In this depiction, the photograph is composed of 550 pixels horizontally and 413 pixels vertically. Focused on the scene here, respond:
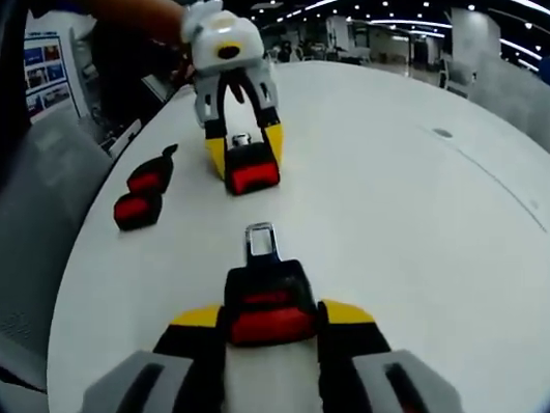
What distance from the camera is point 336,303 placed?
98 mm

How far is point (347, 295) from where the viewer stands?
127 mm

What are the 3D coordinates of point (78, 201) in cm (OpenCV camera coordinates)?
(-32.5, -0.9, 25.3)

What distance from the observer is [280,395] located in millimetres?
84

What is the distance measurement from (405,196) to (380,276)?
0.098 metres

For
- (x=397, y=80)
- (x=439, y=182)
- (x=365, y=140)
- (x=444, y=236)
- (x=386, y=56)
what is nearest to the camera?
(x=444, y=236)

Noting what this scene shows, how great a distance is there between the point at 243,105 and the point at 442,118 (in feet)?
1.577

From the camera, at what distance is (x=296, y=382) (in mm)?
89

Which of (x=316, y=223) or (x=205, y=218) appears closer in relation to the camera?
(x=316, y=223)

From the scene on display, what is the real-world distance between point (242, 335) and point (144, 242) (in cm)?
14.4

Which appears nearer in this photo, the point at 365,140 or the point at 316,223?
the point at 316,223

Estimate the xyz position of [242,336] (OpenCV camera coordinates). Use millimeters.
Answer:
(-15, 64, 93)

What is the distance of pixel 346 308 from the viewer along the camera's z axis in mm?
91

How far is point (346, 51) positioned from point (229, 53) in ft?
19.512

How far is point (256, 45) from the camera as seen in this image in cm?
17.6

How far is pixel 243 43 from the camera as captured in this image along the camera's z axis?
0.168 m

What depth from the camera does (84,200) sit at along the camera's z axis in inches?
10.49

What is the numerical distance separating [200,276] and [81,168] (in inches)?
13.69

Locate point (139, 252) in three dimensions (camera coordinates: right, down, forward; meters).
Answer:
(-0.125, 0.043, 0.171)

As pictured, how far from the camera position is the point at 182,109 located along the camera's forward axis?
23.76 inches

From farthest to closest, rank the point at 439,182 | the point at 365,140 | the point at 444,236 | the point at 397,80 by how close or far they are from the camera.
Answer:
the point at 397,80 → the point at 365,140 → the point at 439,182 → the point at 444,236

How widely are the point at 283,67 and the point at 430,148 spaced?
114.8 centimetres
